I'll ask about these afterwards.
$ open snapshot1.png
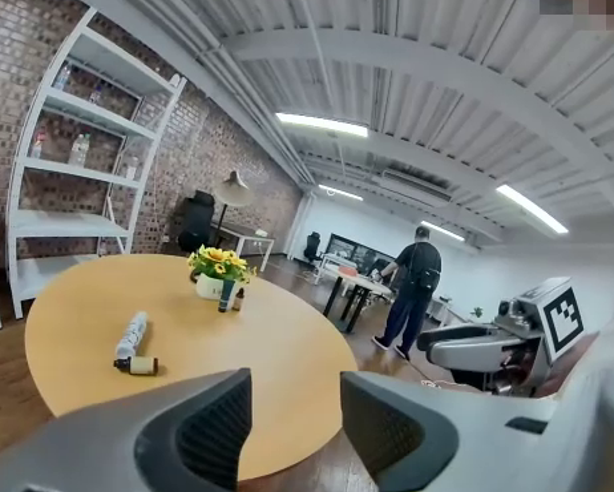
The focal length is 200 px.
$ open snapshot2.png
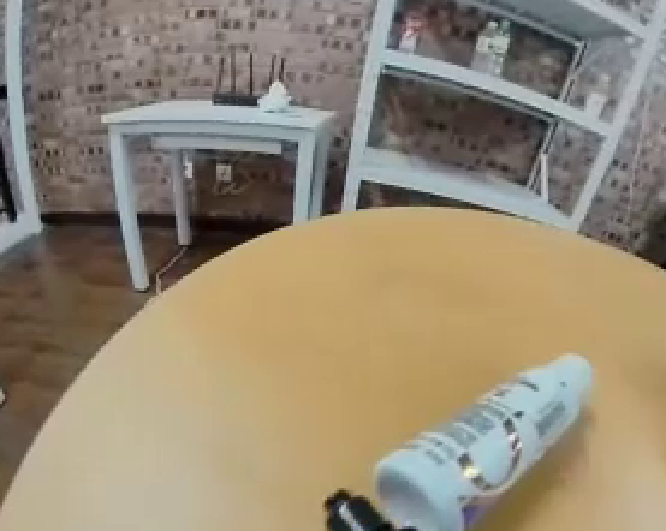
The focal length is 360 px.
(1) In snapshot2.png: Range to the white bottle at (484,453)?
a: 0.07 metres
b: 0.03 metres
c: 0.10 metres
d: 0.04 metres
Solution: c
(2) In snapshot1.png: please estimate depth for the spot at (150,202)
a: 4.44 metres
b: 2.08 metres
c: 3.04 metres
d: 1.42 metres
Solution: b
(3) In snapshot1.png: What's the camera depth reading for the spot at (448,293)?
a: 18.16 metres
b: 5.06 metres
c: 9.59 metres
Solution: b
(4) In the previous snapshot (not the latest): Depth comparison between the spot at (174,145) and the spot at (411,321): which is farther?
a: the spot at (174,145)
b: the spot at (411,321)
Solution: b
